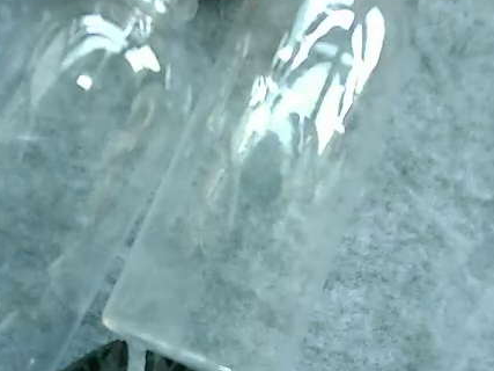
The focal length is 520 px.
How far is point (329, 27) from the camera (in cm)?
14.6
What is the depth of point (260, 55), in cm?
14.1
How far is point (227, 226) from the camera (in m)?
0.137
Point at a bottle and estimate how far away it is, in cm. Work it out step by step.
Position in the image: (220, 284)
Edge pixels: (185, 131), (356, 205)
Size in the image = sqrt((356 - 185)**2 + (205 - 131)**2) = 186 px
Real size ~ 5.1 cm
Distance = focal length * real size / size in the image = 520 * 5.1 / 186 = 14.3 cm
